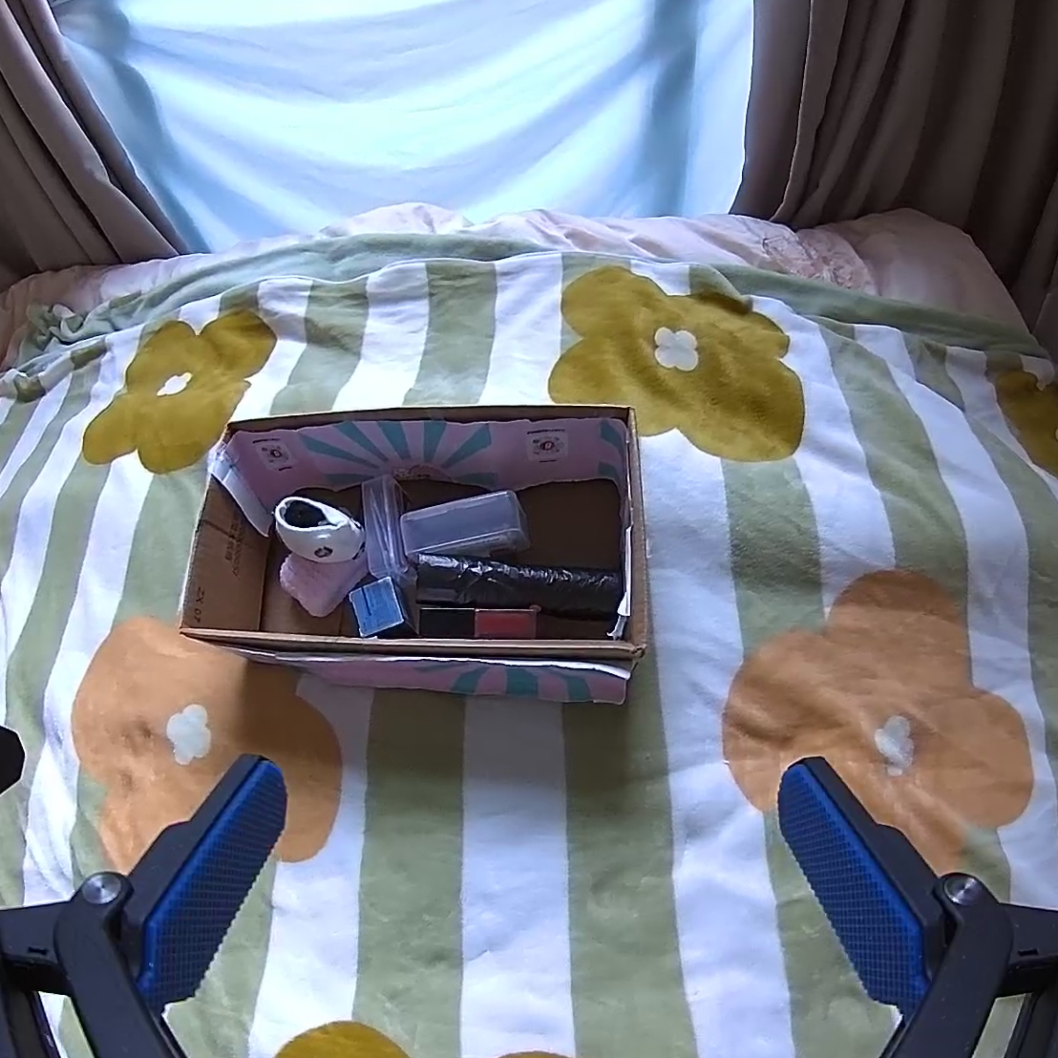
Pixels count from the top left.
(1) Measure the width of the cardboard box seen at column 566, row 457 from the image.
A) 0.307 meters
B) 0.132 meters
C) 0.201 meters
Solution: C
(2) Looking at this photo, is the black plastic bag roll seen at column 444, row 578 or the striped blanket seen at column 529, row 940 farther from where the picture was taken?
A) the black plastic bag roll
B) the striped blanket
Solution: A
